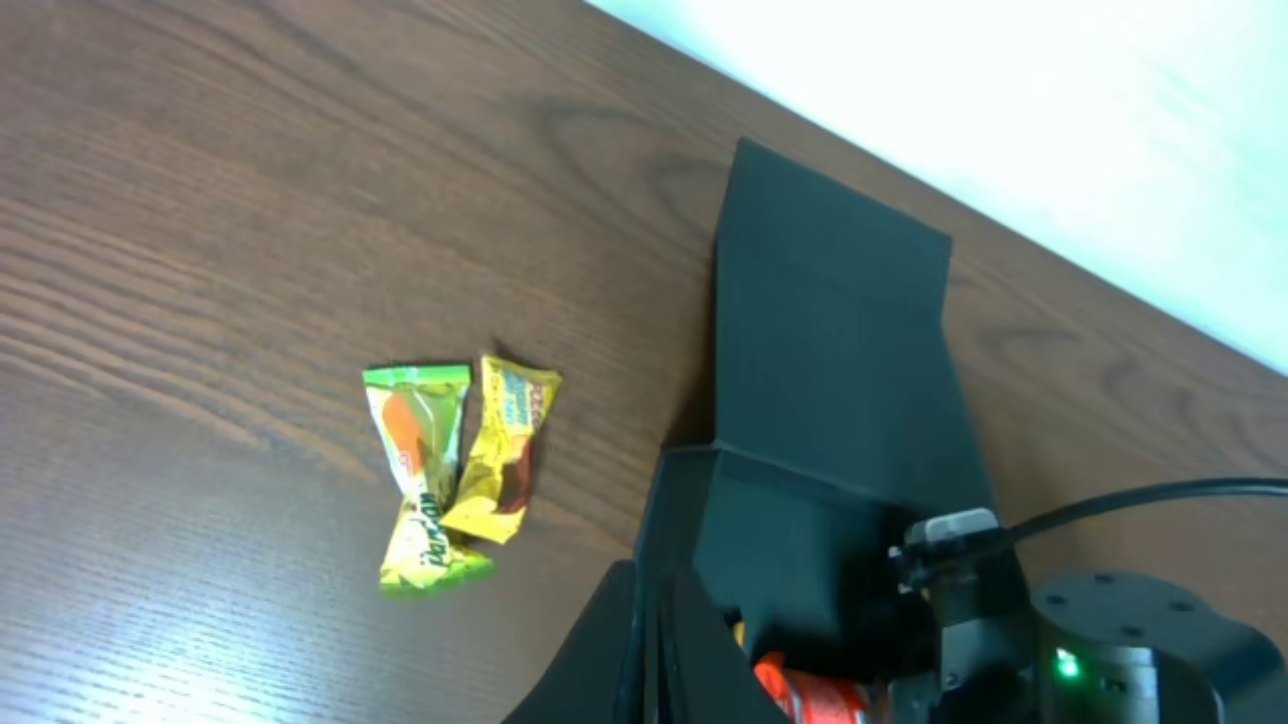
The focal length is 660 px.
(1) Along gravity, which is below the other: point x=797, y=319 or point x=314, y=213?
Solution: Point x=314, y=213
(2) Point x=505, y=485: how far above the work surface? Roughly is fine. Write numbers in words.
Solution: Three centimetres
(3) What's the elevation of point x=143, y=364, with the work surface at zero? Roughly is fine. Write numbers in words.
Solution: Zero centimetres
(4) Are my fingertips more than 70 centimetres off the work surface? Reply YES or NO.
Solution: NO
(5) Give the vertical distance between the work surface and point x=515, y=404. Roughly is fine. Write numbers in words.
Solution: Four centimetres
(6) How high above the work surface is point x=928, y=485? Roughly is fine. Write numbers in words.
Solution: Seven centimetres
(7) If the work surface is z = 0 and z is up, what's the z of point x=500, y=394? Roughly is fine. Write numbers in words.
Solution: Four centimetres
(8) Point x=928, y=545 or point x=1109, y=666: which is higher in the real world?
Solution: Point x=1109, y=666
